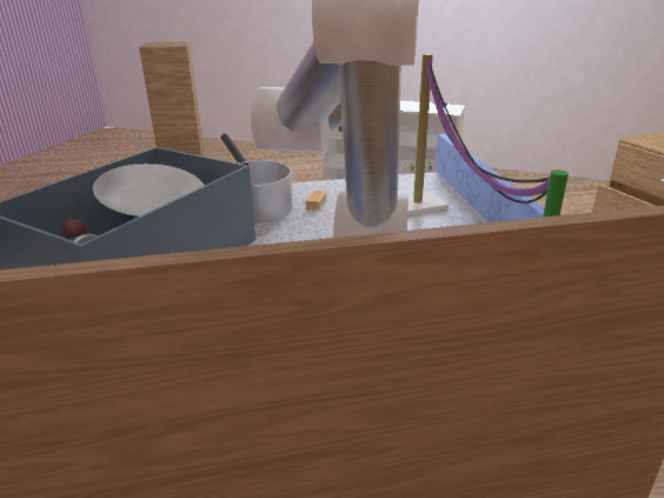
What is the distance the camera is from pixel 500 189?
884mm

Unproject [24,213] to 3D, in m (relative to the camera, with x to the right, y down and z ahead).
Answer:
(-0.544, -0.064, 0.902)

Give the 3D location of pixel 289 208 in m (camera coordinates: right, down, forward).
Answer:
(-0.103, -0.097, 1.203)

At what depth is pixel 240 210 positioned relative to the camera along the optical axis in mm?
1023

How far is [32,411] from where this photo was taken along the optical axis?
49.1cm

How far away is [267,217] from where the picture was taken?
1161 mm

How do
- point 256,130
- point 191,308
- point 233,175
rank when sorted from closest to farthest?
point 191,308
point 256,130
point 233,175

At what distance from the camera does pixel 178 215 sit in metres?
0.875

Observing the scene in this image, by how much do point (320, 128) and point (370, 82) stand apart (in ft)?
0.619

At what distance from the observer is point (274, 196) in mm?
1144

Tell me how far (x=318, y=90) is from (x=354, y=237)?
23.3 cm

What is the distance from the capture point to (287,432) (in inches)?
22.31

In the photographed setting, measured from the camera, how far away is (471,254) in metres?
0.495

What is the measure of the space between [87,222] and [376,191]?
2.147 feet

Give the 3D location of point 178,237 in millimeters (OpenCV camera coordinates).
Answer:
(-269, -20, 889)

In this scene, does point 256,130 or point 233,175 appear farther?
point 233,175

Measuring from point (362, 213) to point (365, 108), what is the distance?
0.561 ft

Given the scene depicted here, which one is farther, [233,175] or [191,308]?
[233,175]

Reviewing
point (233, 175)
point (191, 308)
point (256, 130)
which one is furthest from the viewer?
point (233, 175)

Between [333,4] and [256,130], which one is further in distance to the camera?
[256,130]

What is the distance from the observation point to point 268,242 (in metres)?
1.083

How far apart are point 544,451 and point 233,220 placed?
2.205 ft

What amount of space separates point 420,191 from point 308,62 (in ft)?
2.156
